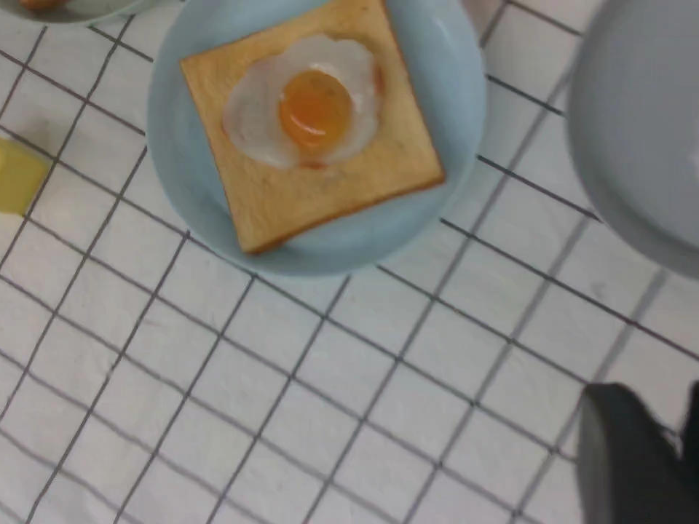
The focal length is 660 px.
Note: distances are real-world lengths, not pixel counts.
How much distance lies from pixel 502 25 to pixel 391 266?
14.3 centimetres

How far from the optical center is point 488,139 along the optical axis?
35.5 cm

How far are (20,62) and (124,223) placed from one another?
0.404 feet

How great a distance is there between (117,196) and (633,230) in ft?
0.960

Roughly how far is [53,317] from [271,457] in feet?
0.518

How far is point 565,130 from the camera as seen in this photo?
328mm

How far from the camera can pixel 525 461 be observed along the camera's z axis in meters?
0.345

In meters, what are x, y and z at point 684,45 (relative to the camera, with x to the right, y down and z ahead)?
(0.170, -0.110, 0.329)

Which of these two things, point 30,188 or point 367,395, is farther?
point 30,188

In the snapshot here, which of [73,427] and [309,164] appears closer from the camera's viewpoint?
[309,164]

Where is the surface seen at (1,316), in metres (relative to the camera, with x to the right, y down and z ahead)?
(-0.214, 0.034, 0.422)

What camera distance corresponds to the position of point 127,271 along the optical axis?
0.402 m

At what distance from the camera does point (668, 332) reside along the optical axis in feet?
1.085

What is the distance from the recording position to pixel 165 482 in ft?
1.284

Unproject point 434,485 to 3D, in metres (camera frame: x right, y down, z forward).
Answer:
(0.046, 0.122, 0.355)

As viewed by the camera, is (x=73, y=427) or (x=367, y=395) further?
(x=73, y=427)

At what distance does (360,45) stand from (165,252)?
0.541ft

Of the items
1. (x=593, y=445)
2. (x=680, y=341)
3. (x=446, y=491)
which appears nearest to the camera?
(x=593, y=445)

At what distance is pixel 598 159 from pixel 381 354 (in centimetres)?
15.5

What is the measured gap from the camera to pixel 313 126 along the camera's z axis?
338 millimetres

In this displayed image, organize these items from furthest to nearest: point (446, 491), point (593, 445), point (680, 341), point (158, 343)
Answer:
1. point (158, 343)
2. point (446, 491)
3. point (680, 341)
4. point (593, 445)

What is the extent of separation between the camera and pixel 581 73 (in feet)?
1.091

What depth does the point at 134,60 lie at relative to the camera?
404 mm
